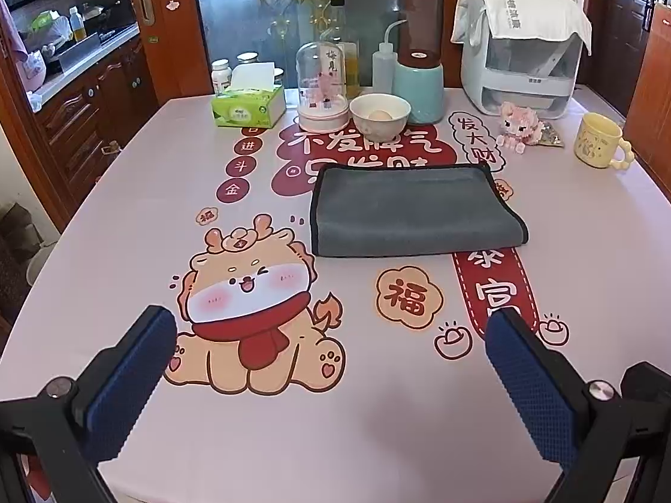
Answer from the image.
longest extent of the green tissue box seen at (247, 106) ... 155 mm.
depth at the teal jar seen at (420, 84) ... 666 mm.
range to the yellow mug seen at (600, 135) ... 550 mm.
